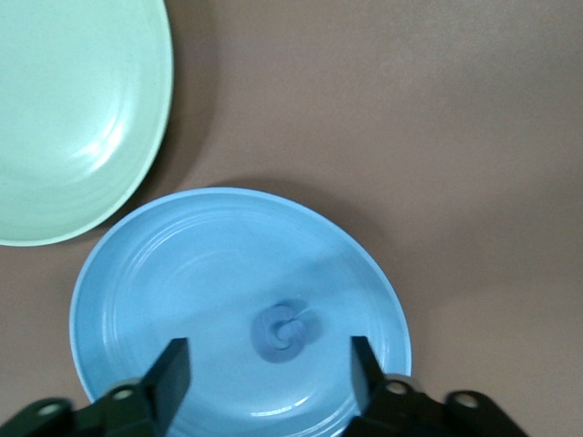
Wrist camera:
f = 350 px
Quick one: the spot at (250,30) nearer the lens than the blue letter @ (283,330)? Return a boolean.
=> True
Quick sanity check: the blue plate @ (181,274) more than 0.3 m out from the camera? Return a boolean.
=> False
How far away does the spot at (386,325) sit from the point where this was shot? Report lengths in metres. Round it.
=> 0.20 m
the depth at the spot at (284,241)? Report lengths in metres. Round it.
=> 0.20 m
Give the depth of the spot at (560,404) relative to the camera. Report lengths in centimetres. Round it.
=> 22 cm
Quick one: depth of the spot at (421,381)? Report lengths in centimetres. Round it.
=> 22 cm
